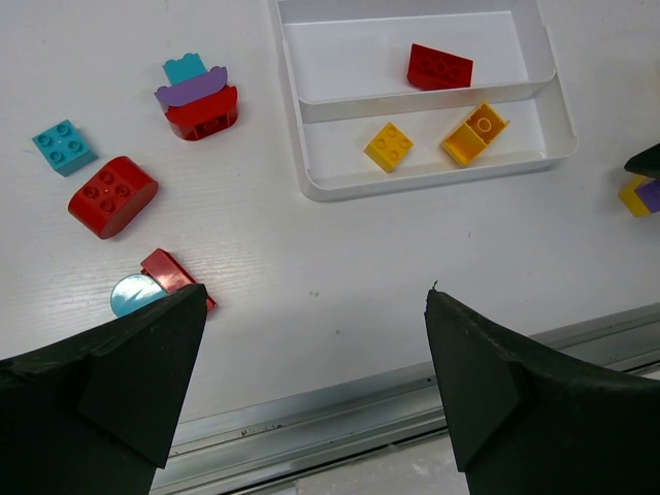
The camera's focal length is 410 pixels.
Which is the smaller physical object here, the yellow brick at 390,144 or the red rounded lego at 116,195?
the yellow brick
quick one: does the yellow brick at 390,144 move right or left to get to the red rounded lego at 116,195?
left
